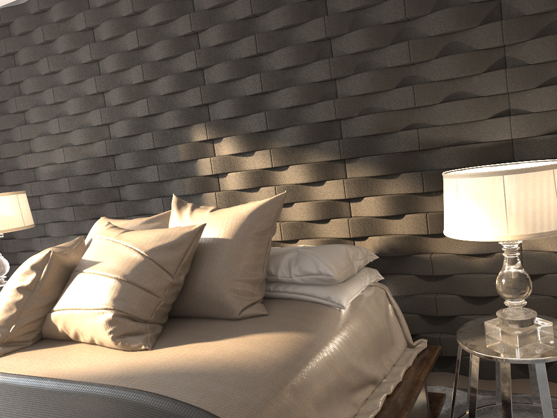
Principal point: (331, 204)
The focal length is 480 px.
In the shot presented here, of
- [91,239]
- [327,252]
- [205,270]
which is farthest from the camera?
[91,239]

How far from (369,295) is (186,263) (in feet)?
2.65

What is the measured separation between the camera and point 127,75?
293 cm

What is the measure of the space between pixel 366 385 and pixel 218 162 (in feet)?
4.89

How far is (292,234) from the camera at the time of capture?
2.57 metres

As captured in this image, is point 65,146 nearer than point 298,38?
No

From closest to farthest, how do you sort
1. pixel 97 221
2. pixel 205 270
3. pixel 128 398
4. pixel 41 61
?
pixel 128 398 < pixel 205 270 < pixel 97 221 < pixel 41 61

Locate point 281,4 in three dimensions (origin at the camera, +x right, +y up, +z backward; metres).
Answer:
(-0.25, 1.02, -2.44)

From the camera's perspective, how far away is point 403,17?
2.17 m

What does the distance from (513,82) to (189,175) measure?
1.84 meters

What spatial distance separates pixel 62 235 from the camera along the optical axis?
3321mm

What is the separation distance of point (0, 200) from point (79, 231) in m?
0.62

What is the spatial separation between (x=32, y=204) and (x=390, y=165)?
271 cm

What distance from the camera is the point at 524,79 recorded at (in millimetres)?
2007

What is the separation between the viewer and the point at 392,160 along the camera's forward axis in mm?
2284

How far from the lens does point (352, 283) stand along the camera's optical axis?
2096mm

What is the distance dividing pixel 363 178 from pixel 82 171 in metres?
1.96

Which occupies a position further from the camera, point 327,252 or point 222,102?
point 222,102

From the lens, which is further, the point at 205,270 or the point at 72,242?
the point at 72,242

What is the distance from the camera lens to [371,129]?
2298 millimetres

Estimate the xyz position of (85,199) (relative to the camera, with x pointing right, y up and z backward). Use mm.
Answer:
(-1647, 32, -3203)

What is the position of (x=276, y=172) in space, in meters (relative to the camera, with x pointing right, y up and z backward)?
(-0.30, 0.17, -2.60)

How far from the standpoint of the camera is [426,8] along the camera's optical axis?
214 centimetres
